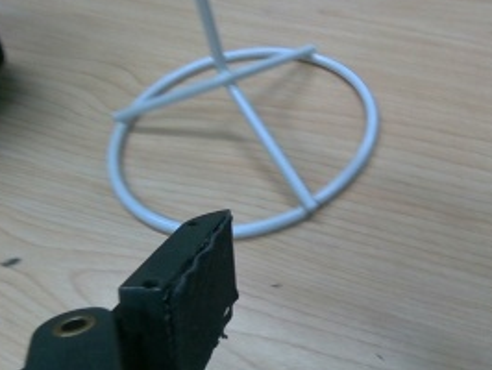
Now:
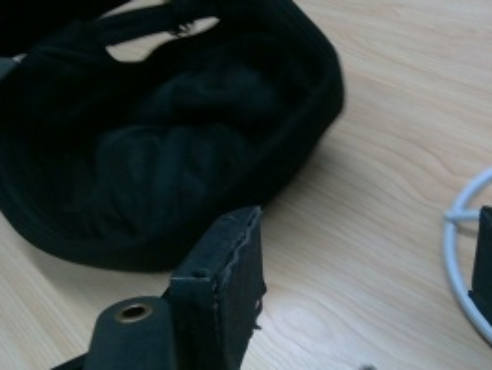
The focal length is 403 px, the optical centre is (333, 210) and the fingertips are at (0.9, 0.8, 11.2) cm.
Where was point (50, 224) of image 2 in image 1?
out of view
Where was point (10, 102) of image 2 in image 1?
out of view
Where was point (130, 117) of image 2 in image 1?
out of view
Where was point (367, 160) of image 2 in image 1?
[58, 85]
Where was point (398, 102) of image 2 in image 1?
[92, 30]
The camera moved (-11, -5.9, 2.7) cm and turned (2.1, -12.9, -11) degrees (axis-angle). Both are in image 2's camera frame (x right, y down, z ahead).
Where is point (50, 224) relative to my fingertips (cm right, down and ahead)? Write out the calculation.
Match in image 1: out of view, so can't triangulate
Depth by eye ≈ 20.9 cm
Right of the camera = (x - centre x) · depth / focal length = (50 - 333) · 20.9 / 403 = -14.7 cm
Down from the camera = (y - centre y) · depth / focal length = (224 - 210) · 20.9 / 403 = 0.7 cm
From the fingertips = (right, down, depth) - fingertips = (-14.7, 0.7, 20.9) - (0.9, 0.8, 11.2) = (-15.6, -0.1, 9.7) cm
Between the fingers? no
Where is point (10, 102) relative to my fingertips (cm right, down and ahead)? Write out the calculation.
Match in image 1: out of view, so can't triangulate
Depth by eye ≈ 24.1 cm
Right of the camera ≈ -19.6 cm
Down from the camera ≈ -6.5 cm
From the fingertips = (right, down, depth) - fingertips = (-19.6, -6.5, 24.1) - (0.9, 0.8, 11.2) = (-20.5, -7.3, 12.9) cm
Between the fingers? no
